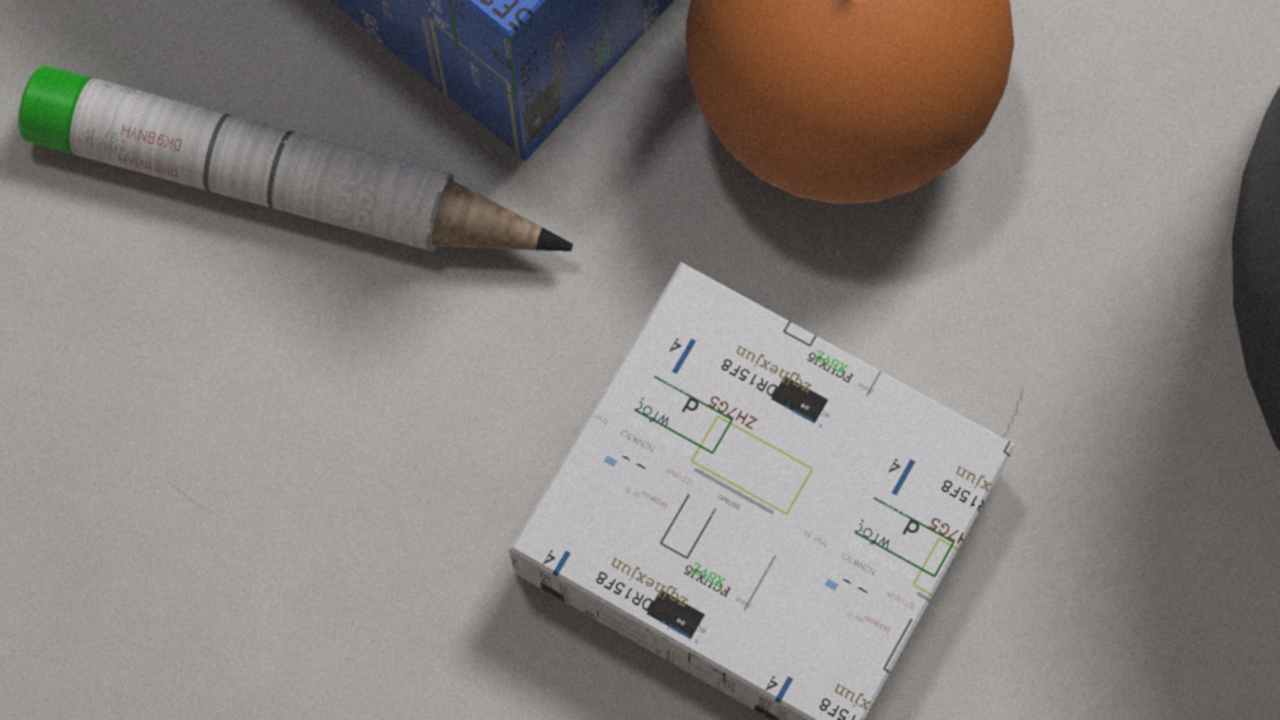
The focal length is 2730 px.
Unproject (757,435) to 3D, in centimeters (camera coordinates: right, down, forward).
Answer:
(2.6, 1.7, 60.8)

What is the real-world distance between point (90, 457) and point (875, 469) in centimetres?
18.3

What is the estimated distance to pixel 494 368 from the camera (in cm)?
64.2

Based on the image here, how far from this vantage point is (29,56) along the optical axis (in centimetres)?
66.4

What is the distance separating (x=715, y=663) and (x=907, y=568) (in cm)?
4.7

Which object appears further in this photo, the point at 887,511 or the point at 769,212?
the point at 769,212

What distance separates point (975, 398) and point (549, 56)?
0.128 metres

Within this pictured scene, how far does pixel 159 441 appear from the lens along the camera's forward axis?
63.8 cm

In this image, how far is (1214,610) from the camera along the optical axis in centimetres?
62.7

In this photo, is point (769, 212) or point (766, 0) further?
point (769, 212)

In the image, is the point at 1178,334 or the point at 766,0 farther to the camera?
the point at 1178,334

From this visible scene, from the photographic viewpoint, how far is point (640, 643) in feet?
2.039

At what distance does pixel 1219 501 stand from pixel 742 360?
0.118m

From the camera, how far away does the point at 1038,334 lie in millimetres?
644

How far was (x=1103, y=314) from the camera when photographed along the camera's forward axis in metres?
0.646

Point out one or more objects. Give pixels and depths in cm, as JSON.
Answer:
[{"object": "box", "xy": [759, 505], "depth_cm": 60.4}]

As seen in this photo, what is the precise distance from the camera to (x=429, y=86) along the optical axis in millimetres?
661

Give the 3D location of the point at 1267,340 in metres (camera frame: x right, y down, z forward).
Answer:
(0.142, -0.004, 0.617)
